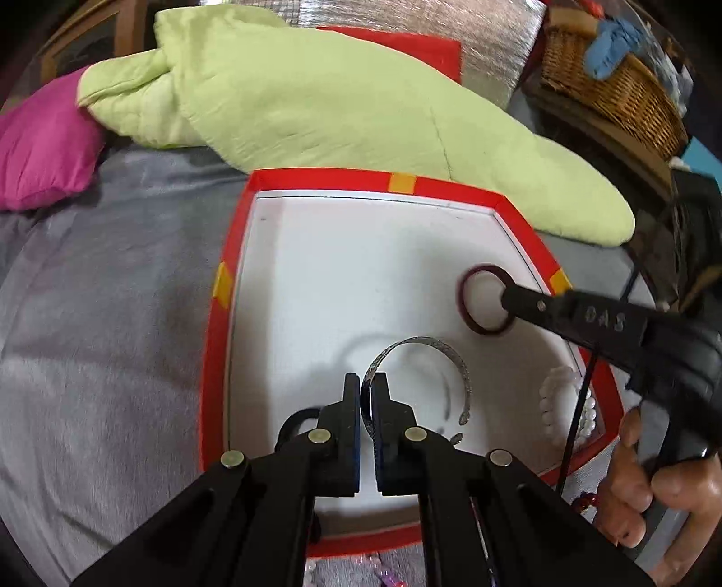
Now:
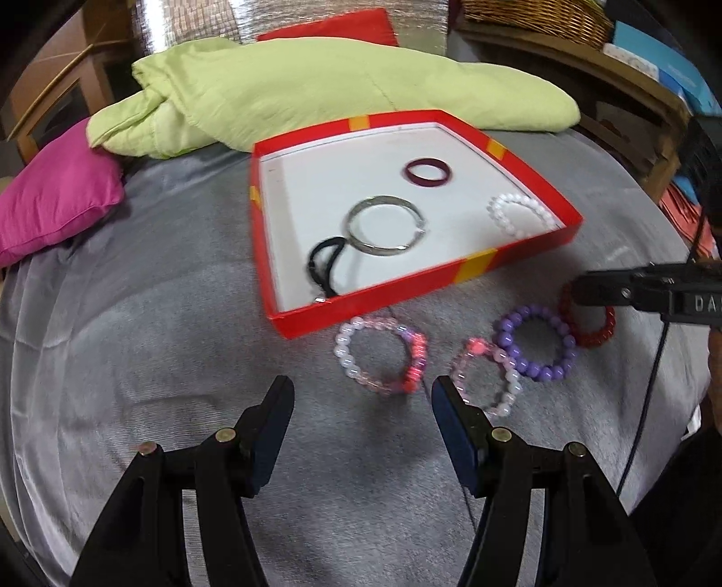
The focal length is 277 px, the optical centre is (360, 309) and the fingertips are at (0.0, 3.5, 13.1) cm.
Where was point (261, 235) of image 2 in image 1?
[215, 357]
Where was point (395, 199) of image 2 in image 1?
[443, 346]
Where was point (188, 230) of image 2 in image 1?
[134, 281]
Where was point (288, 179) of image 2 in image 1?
[282, 245]
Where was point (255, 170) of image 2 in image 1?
[242, 215]
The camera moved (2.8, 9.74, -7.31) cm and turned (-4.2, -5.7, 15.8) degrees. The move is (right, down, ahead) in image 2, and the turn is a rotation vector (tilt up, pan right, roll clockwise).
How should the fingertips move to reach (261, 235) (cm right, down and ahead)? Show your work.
Same point in image 1: (215, 357)
Lens distortion: too large to triangulate
Depth ≈ 20.7 cm
Right of the camera ≈ -7.9 cm
Down from the camera ≈ -6.0 cm
From the fingertips = (right, down, depth) - fingertips = (-7.9, -6.0, 20.7) - (0.0, 3.5, 13.1) = (-7.9, -9.5, 7.6) cm
Between the fingers? no
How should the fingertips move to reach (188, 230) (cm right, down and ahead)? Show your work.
Same point in image 1: (134, 281)
Lens distortion: too large to triangulate
Depth ≈ 25.2 cm
Right of the camera ≈ -18.8 cm
Down from the camera ≈ -8.7 cm
From the fingertips = (right, down, depth) - fingertips = (-18.8, -8.7, 25.2) - (0.0, 3.5, 13.1) = (-18.8, -12.2, 12.1) cm
Between the fingers? no
